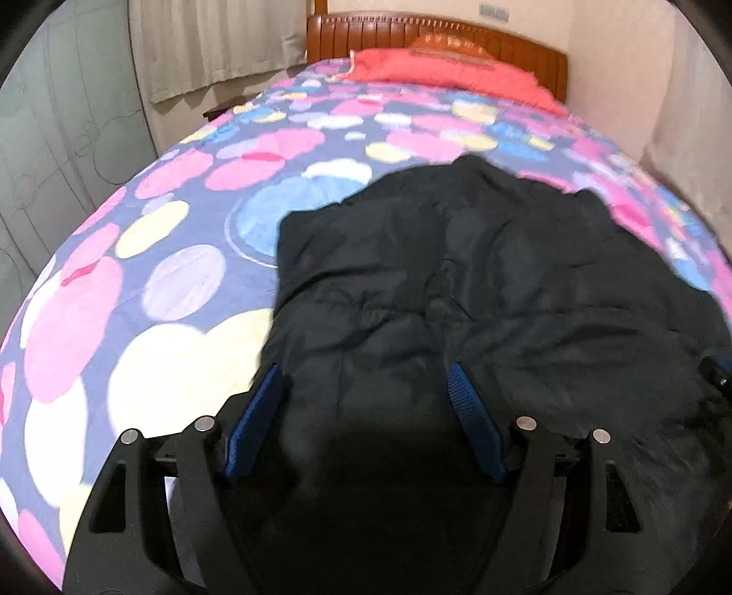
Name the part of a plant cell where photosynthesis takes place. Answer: The chloroplast
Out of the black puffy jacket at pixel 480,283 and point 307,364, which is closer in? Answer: Point 307,364
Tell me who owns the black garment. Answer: I can't tell who owns it from the photo.
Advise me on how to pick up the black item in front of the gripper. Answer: Pinch a fold gently and lift slowly.
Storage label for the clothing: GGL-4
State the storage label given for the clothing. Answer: GGL-4
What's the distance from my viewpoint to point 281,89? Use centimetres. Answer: About 77.9 cm
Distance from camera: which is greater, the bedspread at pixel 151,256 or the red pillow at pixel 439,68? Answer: The red pillow
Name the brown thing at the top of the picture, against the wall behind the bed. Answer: It is a wooden headboard.
